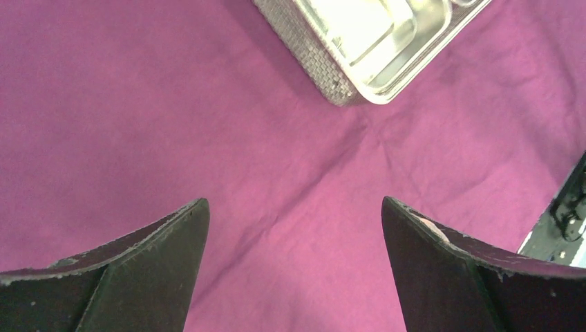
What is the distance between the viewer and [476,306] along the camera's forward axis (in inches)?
2.75

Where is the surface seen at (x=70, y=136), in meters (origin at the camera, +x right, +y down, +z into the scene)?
(-0.179, -0.024, 0.232)

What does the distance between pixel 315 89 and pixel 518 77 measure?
344 millimetres

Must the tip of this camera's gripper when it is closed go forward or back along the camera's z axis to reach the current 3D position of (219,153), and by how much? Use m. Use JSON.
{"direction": "forward", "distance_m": 0.127}

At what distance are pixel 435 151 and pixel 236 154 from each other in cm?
25.1

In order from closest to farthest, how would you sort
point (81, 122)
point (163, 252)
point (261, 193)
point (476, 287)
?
point (476, 287)
point (163, 252)
point (81, 122)
point (261, 193)

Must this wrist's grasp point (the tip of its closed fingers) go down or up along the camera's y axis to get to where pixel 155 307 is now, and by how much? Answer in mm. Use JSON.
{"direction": "down", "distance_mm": 25}

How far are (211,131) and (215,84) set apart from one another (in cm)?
4.3

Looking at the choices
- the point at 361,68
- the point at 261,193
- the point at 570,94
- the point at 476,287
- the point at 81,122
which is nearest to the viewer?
the point at 476,287

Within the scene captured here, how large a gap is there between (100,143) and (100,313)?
215 millimetres

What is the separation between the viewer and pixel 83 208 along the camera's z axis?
235 millimetres

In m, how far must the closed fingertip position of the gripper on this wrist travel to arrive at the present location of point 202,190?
0.147

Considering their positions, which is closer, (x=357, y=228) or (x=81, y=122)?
(x=81, y=122)

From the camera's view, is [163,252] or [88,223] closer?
[163,252]

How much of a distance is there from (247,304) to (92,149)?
192 mm

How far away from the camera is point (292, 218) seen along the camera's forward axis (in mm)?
303

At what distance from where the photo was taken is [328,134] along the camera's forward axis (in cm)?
32.0

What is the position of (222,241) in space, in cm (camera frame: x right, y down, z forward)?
(-7.0, 6.8, 27.6)

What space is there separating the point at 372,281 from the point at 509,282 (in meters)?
0.304

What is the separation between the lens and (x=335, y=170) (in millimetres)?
322

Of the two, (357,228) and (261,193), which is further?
(357,228)

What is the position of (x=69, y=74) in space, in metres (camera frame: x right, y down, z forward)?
(-0.179, -0.073, 0.232)

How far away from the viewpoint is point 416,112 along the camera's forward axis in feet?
1.202

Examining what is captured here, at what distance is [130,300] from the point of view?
0.256 ft

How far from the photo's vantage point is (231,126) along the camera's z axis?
0.920 ft

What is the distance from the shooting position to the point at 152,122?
255 millimetres

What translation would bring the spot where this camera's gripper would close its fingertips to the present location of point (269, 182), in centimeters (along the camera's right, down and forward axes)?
(-2.6, -0.3, 14.5)
